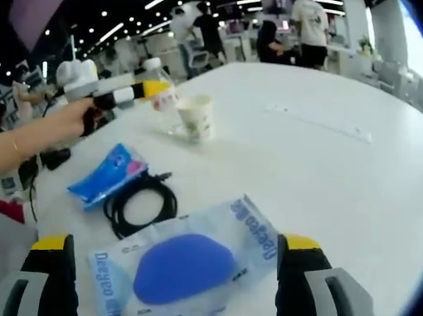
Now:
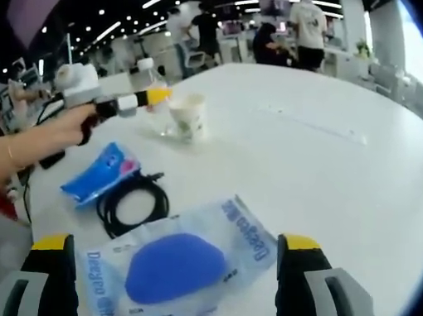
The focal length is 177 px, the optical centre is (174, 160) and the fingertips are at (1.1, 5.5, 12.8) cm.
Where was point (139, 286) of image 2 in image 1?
[148, 287]
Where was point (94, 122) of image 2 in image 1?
[95, 115]
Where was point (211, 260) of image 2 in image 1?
[220, 259]
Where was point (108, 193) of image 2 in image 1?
[115, 194]
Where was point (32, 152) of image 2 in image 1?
[36, 143]
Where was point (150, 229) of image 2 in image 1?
[159, 229]
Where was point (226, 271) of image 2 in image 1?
[235, 271]
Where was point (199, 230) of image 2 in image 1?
[208, 230]
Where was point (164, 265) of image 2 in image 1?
[173, 265]
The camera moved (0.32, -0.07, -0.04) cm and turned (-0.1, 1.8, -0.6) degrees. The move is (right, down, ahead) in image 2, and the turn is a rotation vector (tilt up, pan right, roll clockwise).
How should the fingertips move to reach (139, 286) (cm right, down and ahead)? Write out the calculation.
Match in image 1: (148, 287)
Lens distortion: too large to triangulate
Estimated depth ≈ 14.9 cm
Right of the camera ≈ -3.7 cm
Down from the camera ≈ 13.4 cm
From the fingertips = (right, down, depth) - fingertips = (-3.7, 13.4, 14.9) - (1.1, 5.5, 12.8) = (-4.8, 7.9, 2.1) cm
Is that point where the fingertips would close? no
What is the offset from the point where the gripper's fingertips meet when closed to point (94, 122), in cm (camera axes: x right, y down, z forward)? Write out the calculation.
Match in image 1: (95, 115)
Lens distortion: too large to triangulate
Estimated depth ≈ 28.0 cm
Right of the camera ≈ -14.0 cm
Down from the camera ≈ -6.8 cm
From the fingertips = (right, down, depth) - fingertips = (-14.0, -6.8, 28.0) - (1.1, 5.5, 12.8) = (-15.1, -12.3, 15.2) cm
Is that point where the fingertips would close? no
